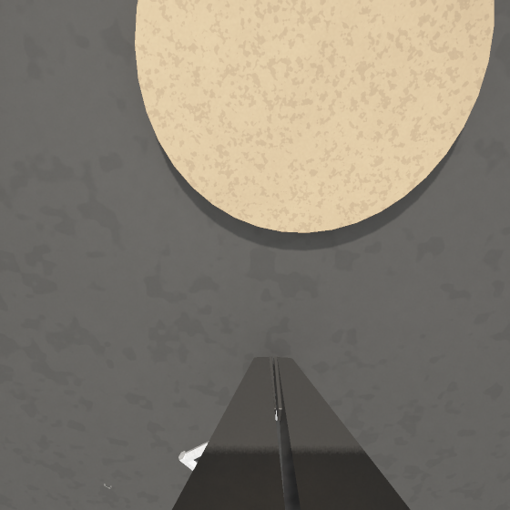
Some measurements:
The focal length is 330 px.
Prompt: I need to line up with the coaster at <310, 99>. How far sideways?
Response: Seen from the wrist camera, the coaster is offset from the fingertips by 0.7 cm right.

Prompt: Depth reading at the coaster?
Response: The coaster lies at roughly 8.4 cm from the camera.

Prompt: How much should the hand move up or down, in its own frame, to line up with the coaster?
Response: Seen from the wrist camera, the coaster sits off the gripper axis vertically, at 8.8 cm up.

Prompt: Distance the end effector must still advance to draw level with pixel <6, 499>?
Response: Counting only the direction the gripper points, pixel <6, 499> is ahead of the jaw tips by 0.8 cm.

Prompt: How big is the gap between the gripper tips and pixel <17, 402>?
Response: The straight-line distance between the gripper tips and pixel <17, 402> is 10.9 cm.

Prompt: How far apart are the jaw tips and pixel <110, 505>?
Response: Straight-line range from the fingertips to pixel <110, 505>: 13.0 cm.

Prompt: What is the vertical displacement of pixel <6, 499> from the gripper axis in the end effector's frame?
Response: The gripper's vertical error to pixel <6, 499>, expressed in its own frame, is 9.6 cm down.

